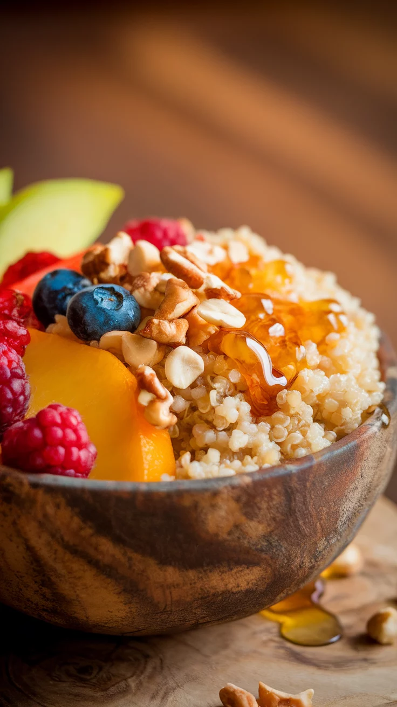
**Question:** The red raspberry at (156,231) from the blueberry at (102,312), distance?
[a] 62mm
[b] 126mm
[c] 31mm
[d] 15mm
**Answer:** [a]

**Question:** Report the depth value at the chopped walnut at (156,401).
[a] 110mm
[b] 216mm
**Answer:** [b]

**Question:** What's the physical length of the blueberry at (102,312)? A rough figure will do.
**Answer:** 16mm

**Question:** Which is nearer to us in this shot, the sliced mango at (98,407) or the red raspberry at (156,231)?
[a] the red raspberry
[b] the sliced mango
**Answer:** [b]

